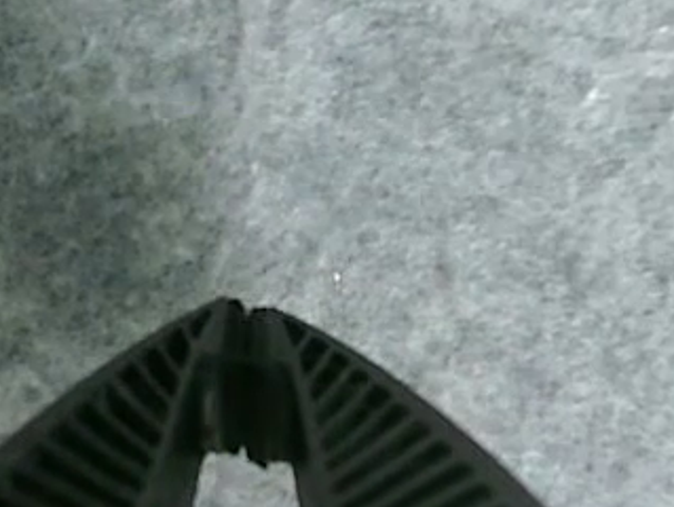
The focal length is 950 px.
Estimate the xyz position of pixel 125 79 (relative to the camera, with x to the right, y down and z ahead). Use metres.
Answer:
(-0.040, -0.033, 0.178)

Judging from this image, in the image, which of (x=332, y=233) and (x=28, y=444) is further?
(x=332, y=233)

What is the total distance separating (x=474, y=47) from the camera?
18.3cm

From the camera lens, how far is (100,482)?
9.7cm

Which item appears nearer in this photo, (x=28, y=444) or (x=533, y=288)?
(x=28, y=444)

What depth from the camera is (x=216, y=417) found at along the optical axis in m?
0.118

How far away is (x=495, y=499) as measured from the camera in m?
0.094

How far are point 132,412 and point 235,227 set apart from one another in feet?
0.240

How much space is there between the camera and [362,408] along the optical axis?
0.110 meters

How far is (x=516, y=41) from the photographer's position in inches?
7.24

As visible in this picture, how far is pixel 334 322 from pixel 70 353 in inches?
1.85

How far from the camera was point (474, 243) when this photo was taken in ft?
0.585

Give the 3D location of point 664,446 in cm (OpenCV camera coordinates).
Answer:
(6.0, 3.5, 17.7)

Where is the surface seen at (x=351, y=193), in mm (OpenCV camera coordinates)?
(3, -11, 179)

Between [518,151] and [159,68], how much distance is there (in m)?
0.070

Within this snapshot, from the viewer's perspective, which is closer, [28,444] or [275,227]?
[28,444]

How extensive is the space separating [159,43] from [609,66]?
0.289ft

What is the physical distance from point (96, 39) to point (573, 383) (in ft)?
0.362

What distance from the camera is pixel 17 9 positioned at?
0.180 m

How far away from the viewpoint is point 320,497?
9.8 centimetres

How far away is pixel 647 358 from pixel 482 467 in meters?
0.091
